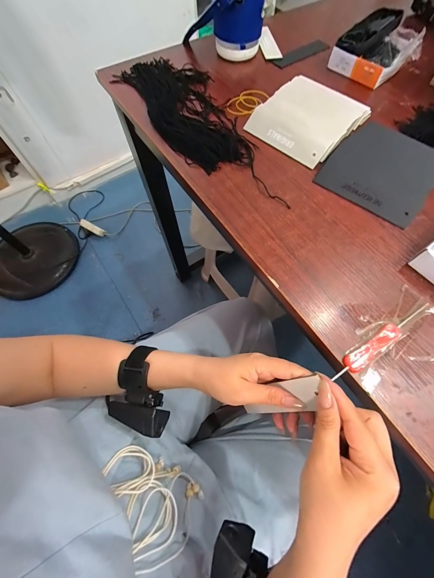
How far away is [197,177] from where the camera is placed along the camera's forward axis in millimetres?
345

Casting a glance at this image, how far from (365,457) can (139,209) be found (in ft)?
4.26

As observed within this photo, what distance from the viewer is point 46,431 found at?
0.21 meters

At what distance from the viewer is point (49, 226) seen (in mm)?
1165

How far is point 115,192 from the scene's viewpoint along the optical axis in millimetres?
1287

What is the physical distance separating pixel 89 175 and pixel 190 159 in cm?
116.9

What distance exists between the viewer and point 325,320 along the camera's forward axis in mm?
255

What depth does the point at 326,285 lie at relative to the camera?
0.890 ft

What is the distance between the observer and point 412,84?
442mm

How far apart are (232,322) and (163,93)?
1.315ft

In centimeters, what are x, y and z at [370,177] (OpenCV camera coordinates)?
(19.4, -14.2, 32.2)

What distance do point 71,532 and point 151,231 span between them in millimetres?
1144

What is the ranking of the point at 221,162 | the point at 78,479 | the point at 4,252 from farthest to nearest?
the point at 4,252
the point at 221,162
the point at 78,479

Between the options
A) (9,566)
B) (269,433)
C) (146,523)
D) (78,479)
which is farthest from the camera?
(269,433)

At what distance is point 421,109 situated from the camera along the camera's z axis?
0.41 metres

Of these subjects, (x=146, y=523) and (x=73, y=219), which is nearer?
(x=146, y=523)

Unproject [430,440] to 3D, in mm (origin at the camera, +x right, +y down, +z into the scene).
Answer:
(175, 124, 208)

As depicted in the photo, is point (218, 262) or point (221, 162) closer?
point (221, 162)

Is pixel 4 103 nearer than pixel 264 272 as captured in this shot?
No

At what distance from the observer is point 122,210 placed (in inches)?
49.59

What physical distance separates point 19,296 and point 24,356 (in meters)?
1.04

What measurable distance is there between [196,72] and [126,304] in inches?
32.33

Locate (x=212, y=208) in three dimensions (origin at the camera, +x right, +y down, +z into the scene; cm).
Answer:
(-0.5, -10.2, 32.3)
